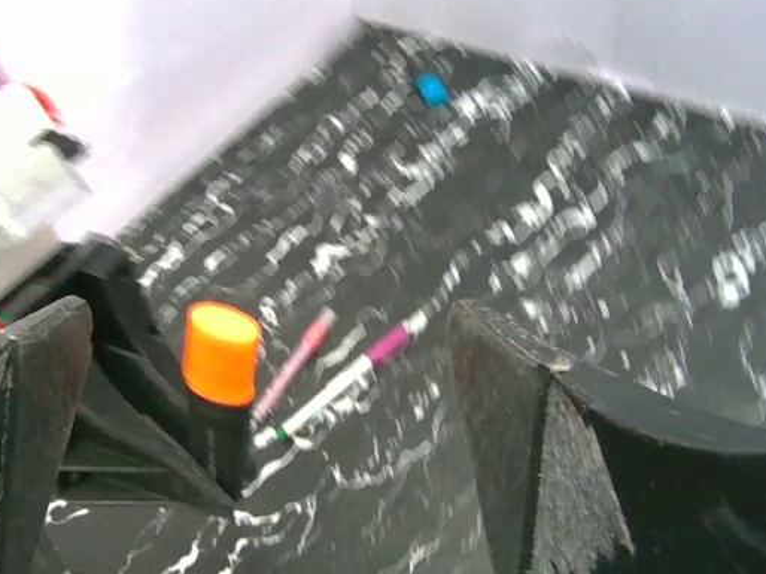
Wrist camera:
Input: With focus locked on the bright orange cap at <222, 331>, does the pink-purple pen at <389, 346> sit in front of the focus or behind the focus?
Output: Behind the focus.
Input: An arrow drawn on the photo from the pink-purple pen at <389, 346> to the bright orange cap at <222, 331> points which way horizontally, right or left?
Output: Left.
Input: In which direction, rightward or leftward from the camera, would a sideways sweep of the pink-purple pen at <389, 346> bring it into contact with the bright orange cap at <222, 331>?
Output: Leftward.
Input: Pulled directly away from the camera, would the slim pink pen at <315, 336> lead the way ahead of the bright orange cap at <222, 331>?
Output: Yes.
